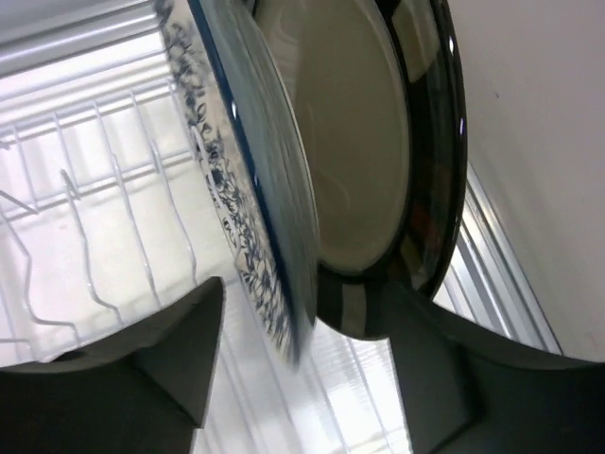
### Tell me the gap between the fingertips and the dish rack at 337,406.
roughly 0.182 metres

